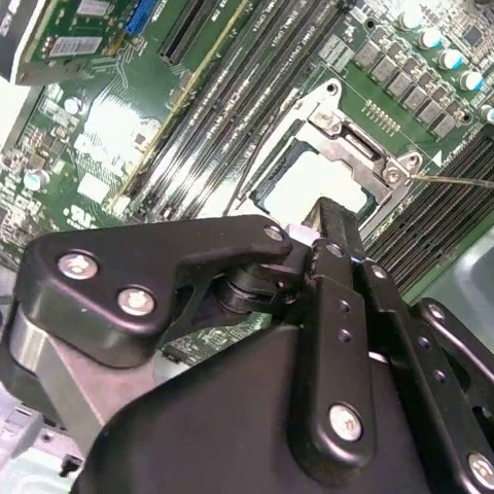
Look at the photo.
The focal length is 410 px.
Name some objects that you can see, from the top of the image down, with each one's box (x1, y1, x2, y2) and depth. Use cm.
black RAM slot: [158, 0, 217, 65], 17.6 cm
cylindrical capacitor: [398, 2, 422, 31], 17.8 cm
cylindrical capacitor: [417, 27, 442, 49], 18.2 cm
cylindrical capacitor: [437, 48, 464, 70], 18.6 cm
cylindrical capacitor: [459, 71, 484, 91], 19.0 cm
cylindrical capacitor: [63, 97, 83, 115], 19.5 cm
cylindrical capacitor: [23, 170, 49, 191], 20.4 cm

